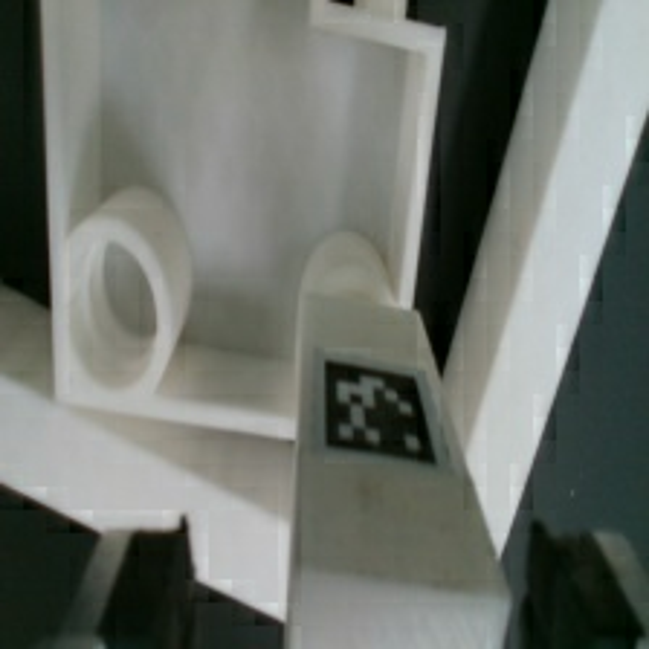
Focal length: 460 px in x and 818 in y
the tagged post located at (378, 493) vs point (273, 514) closest = tagged post located at (378, 493)
range delta point (70, 525) minus point (563, 357) (mm) = 37
measured depth of point (386, 262) (mm) = 154
distance from camera to point (328, 276) (mm) = 134
sensor-to-point (253, 546) distance (mm) = 143
